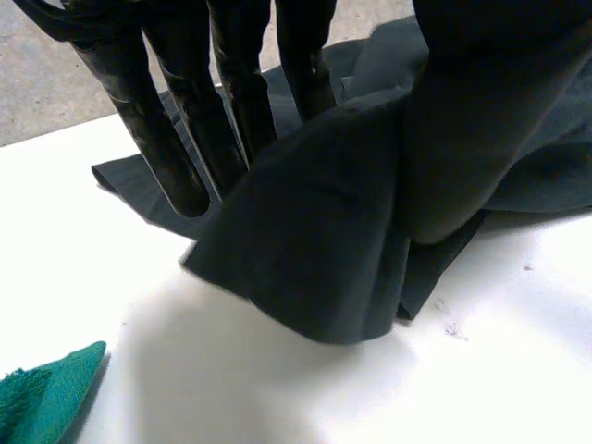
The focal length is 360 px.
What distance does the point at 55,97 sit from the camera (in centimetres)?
59.4

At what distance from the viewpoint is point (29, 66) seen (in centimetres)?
55.8
